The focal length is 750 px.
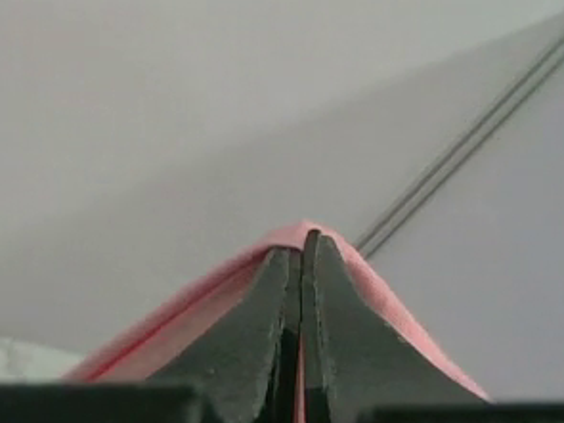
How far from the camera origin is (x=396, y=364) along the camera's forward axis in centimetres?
8.3

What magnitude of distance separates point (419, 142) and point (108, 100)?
49.2 centimetres

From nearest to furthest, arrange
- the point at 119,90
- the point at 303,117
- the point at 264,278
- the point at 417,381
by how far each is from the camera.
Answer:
1. the point at 417,381
2. the point at 264,278
3. the point at 119,90
4. the point at 303,117

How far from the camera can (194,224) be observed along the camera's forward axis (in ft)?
3.45

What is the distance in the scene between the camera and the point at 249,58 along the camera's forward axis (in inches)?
35.62

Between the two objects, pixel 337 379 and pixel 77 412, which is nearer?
pixel 77 412

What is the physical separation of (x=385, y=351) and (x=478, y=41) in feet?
3.37

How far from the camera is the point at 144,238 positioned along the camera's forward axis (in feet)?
3.38

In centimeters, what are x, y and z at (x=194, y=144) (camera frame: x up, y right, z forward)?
(8.6, -11.1, 95.7)

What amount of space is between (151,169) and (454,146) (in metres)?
0.49

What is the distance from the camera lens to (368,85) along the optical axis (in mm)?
1013

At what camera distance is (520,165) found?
1126 mm

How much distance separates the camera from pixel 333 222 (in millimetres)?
1170

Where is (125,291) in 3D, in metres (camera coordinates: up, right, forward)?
(-0.112, -0.222, 1.083)

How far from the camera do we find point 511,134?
1144 mm

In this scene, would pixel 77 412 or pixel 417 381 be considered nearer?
pixel 77 412

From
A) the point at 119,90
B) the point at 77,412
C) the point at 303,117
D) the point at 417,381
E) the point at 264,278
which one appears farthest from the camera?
the point at 303,117

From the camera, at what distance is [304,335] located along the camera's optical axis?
0.09 metres

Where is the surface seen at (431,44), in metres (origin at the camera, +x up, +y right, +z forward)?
(0.230, 0.206, 1.012)

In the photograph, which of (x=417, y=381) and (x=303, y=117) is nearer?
(x=417, y=381)

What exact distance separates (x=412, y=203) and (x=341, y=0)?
1.315 ft

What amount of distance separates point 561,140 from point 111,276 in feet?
2.24

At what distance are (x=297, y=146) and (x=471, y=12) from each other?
30.3 centimetres
